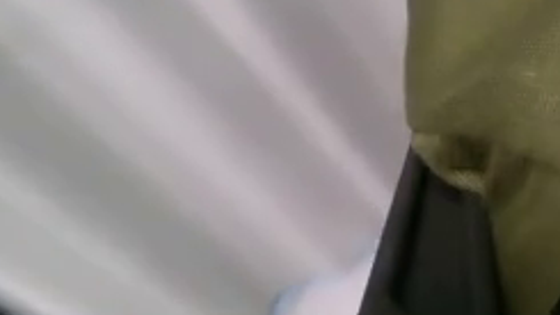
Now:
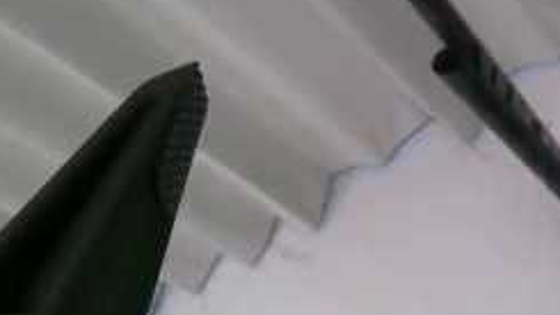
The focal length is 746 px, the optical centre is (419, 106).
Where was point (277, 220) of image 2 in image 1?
out of view
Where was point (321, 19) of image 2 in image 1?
[95, 253]
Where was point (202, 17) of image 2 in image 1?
out of view
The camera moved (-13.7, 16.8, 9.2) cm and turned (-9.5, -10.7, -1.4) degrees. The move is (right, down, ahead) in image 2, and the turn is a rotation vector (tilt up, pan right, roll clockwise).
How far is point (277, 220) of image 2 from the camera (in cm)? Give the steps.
Match in image 1: out of view, so can't triangulate
Depth by eye ≈ 160.8 cm
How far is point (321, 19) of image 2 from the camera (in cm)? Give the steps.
Match in image 1: (95, 253)
Lens distortion: small
With the camera's turn undone = (95, 253) rotated by (9.5, 10.7, 1.4) degrees = (252, 117)
Disparity in y = 117 - 19 = 98 px
Pixels from centre = 117 - 106 = 11 px
Depth = (focal length * move down - pixels from centre * move ahead) / disparity = (746 * 16.8 - 11 * 9.2) / 98 = (12532.8 - 101.2) / 98 = 12431.6 / 98 = 126.9 cm
